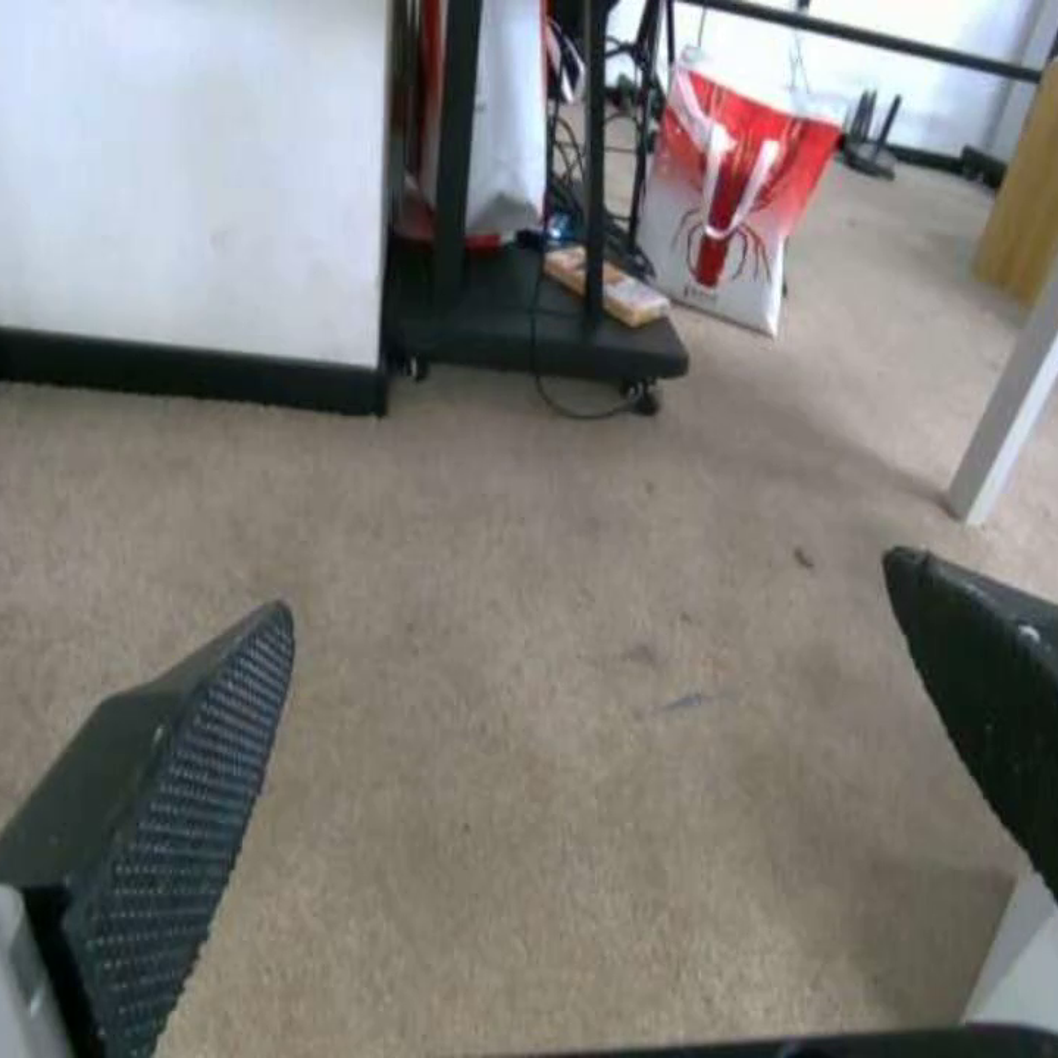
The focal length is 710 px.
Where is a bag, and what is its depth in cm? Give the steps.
Location: (742, 156)
Endpoints: (651, 166), (801, 213)
Span in the image = sqrt((801 - 651)^2 + (213 - 166)^2) = 157 px
True span: about 25.9 cm
Distance from the camera = focal length * true span / span in the image = 710 * 25.9 / 157 = 117.1 cm
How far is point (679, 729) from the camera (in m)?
0.608
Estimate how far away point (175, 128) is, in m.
0.695
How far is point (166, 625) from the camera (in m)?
0.588
